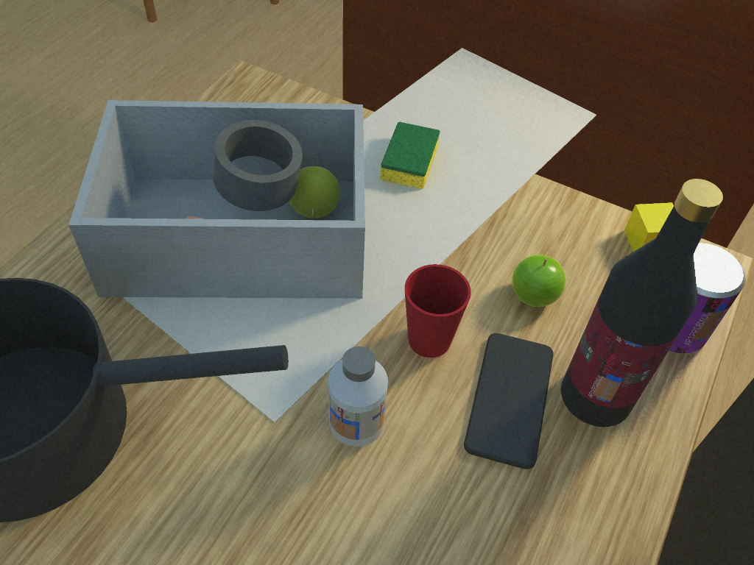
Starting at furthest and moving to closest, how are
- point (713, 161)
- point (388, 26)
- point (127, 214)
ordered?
1. point (388, 26)
2. point (713, 161)
3. point (127, 214)

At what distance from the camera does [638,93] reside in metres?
1.22

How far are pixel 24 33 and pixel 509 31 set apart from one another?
1619 millimetres

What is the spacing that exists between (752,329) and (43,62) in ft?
6.48

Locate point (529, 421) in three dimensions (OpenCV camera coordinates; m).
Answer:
(0.156, 0.143, 0.772)

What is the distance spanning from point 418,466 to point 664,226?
328 mm

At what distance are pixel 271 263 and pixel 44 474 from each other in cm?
30.3

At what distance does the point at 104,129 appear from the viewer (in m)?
0.86

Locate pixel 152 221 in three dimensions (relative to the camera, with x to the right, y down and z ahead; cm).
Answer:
(-23.0, -6.2, 77.1)

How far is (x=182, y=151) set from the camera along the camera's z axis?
939 millimetres

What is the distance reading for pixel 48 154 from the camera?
1.91m

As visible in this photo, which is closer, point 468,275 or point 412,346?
point 412,346

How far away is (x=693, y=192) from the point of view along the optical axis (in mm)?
569

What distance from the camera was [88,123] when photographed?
1988 millimetres

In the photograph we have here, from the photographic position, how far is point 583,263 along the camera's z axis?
36.21 inches

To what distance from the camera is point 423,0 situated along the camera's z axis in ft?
4.27

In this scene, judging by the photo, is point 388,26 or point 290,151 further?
point 388,26
